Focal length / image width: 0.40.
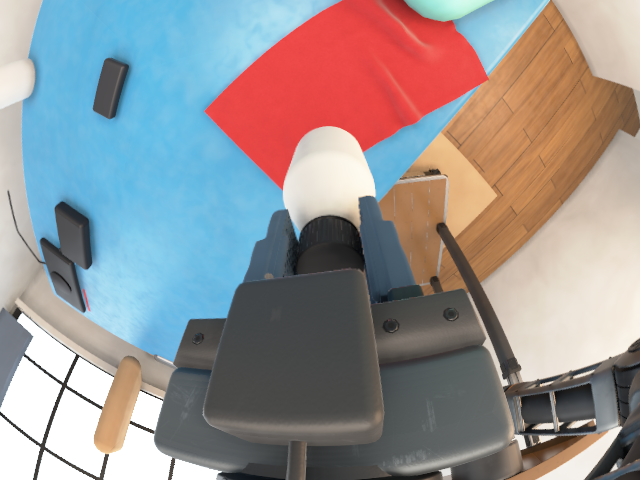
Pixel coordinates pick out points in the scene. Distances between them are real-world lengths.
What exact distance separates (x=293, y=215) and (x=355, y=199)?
0.046 meters

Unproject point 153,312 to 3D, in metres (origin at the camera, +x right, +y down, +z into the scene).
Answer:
(-0.657, 0.286, 0.828)

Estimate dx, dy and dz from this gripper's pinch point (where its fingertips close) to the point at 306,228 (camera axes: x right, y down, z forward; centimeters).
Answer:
(-1.2, 0.5, -1.3)

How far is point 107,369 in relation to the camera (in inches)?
45.14

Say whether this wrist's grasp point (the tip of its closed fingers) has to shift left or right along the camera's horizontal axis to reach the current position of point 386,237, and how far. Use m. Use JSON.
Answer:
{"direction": "right", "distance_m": 0.025}

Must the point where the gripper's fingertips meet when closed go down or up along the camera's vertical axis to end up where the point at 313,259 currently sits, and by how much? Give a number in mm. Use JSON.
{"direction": "down", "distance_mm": 22}

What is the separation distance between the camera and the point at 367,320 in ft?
0.148

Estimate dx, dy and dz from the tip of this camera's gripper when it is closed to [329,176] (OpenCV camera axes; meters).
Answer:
(0.002, -0.031, 0.009)

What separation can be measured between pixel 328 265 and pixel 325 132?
0.492 ft

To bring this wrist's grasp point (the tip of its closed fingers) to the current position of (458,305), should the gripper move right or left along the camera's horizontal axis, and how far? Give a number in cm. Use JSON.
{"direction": "right", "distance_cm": 3.6}

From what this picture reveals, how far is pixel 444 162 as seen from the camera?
1.177 m

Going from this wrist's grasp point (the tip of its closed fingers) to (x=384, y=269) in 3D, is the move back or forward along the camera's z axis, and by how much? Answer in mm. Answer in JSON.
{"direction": "back", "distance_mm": 62}

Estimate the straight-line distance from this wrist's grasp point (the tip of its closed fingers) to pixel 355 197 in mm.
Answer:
27

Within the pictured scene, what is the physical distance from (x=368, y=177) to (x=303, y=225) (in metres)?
0.064

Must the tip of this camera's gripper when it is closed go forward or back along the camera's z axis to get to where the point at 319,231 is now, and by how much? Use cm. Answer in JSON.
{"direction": "back", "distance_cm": 2.4}

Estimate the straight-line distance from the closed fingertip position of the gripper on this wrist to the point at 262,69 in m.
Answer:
0.369

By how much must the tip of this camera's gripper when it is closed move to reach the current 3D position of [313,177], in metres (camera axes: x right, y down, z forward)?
(-0.009, -0.031, 0.012)

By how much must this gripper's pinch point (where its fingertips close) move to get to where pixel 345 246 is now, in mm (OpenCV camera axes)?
(9, 15, -31)

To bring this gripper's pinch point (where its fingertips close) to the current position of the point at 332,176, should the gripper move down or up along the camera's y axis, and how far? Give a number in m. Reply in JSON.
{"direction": "up", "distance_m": 0.031}

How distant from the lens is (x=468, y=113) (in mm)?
1008
